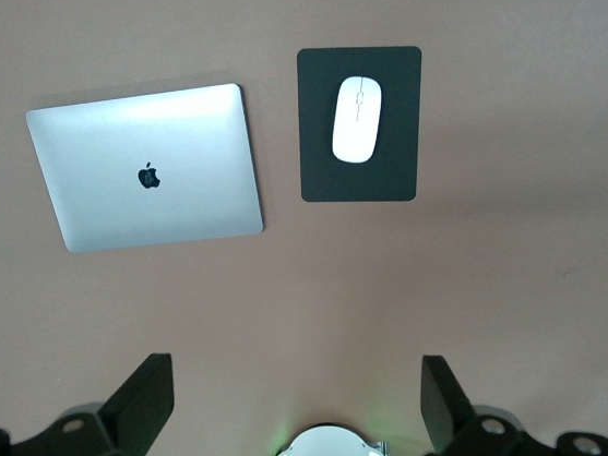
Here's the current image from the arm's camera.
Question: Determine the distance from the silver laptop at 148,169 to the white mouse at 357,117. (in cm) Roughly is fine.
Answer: roughly 30 cm

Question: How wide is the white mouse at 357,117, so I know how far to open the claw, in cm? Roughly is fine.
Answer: 6 cm or so.

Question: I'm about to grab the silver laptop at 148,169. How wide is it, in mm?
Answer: I'd say 211 mm.

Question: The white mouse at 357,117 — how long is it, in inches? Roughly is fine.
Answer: I'd put the white mouse at 357,117 at 4 in.

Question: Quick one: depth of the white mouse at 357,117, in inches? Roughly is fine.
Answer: About 22 in.

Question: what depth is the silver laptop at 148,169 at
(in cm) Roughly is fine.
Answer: Somewhere near 60 cm.

